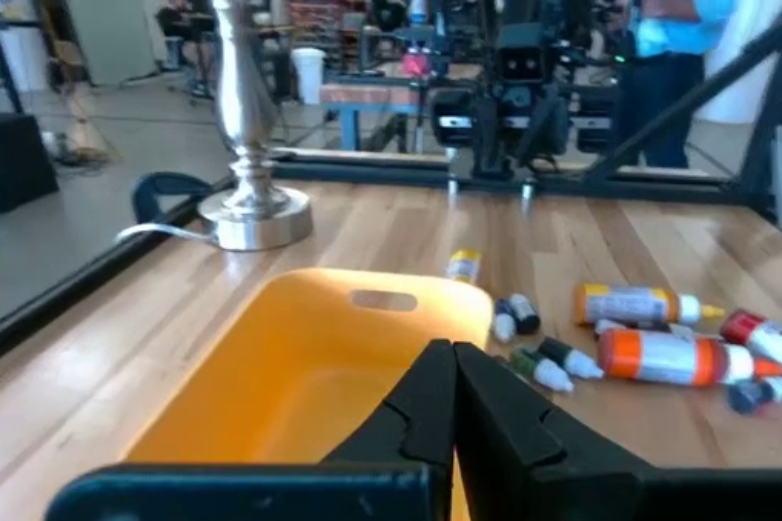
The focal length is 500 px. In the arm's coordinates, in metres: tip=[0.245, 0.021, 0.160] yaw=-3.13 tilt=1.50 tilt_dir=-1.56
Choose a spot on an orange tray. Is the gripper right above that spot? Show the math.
Orange tray: pixel (303, 368)
Where the gripper would land: below the picture
Error right in the picture: about -0.088 m
Error up in the picture: about 0.203 m
Picture right, in the arm's axes = (cos(yaw), sin(yaw)) = (cos(-3.13), sin(-3.13)) = (-1.000, -0.012)
Picture up, in the arm's axes = (-sin(yaw), cos(yaw)) = (0.012, -1.000)
Move = error right * picture right + error up * picture up = -0.088 * (-1.000, -0.012) + 0.203 * (0.012, -1.000) = (0.090, -0.202) m
Goal = tip + move = (0.245, 0.021) + (0.090, -0.202) = (0.335, -0.181) m
Distance to move = sqrt(0.090^2 + (-0.202)^2) = 0.221 m
Lined up (within 0.02 m)? 0.221 >= 0.02, so no
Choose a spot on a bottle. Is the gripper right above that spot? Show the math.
Bottle: pixel (627, 305)
Where the gripper would land: below the picture
Error right in the picture: about 0.163 m
Error up in the picture: about 0.268 m
Picture right, in the arm's axes = (cos(yaw), sin(yaw)) = (cos(-3.13), sin(-3.13)) = (-1.000, -0.012)
Picture up, in the arm's axes = (-sin(yaw), cos(yaw)) = (0.012, -1.000)
Move = error right * picture right + error up * picture up = 0.163 * (-1.000, -0.012) + 0.268 * (0.012, -1.000) = (-0.160, -0.270) m
Goal = tip + move = (0.245, 0.021) + (-0.160, -0.270) = (0.085, -0.249) m
Distance to move = sqrt((-0.160)^2 + (-0.270)^2) = 0.314 m
Lined up (within 0.02 m)? 0.314 >= 0.02, so no
